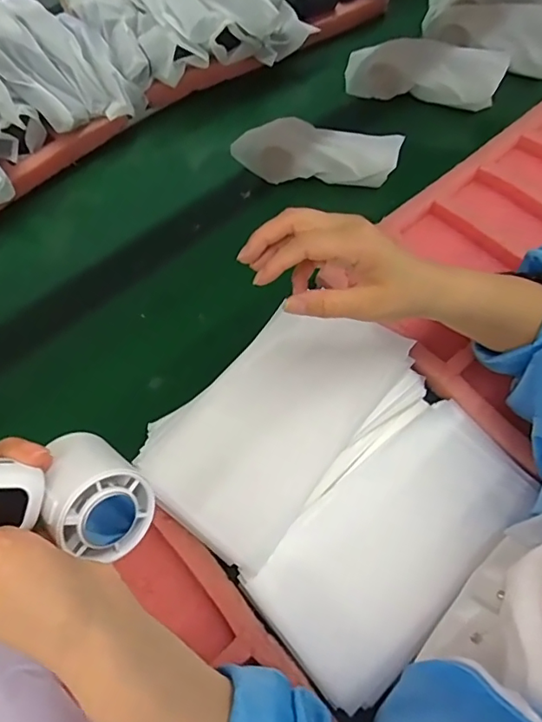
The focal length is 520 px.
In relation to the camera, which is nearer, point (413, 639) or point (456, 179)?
point (413, 639)

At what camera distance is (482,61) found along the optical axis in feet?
2.173

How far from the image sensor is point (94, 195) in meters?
0.741

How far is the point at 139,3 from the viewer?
69.1 centimetres

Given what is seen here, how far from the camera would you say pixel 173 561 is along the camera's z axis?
436 mm

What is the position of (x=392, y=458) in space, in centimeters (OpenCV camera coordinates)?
(10.4, 8.4, 45.8)

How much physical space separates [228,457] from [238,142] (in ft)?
1.256

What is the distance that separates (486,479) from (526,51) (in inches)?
24.57

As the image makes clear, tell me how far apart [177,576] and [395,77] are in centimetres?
65.8

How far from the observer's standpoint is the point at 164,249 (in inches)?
23.29

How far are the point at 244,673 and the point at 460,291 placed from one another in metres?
0.300

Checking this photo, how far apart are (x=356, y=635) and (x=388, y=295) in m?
0.254

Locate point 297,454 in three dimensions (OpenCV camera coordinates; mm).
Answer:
(23, 82, 458)

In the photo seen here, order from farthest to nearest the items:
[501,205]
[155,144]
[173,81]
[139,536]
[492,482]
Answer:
[155,144] > [173,81] > [501,205] > [492,482] > [139,536]

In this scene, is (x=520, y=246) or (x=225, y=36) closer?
(x=520, y=246)

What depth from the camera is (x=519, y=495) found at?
44.0 cm

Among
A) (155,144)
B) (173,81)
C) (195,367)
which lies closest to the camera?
(195,367)

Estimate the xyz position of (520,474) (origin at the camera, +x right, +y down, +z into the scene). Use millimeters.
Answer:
(209, 95, 450)

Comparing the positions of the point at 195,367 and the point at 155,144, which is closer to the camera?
the point at 195,367

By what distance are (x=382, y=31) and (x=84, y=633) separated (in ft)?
2.889

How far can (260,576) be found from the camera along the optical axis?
41.1cm

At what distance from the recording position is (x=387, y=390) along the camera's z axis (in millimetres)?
473

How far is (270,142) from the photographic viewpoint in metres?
0.603
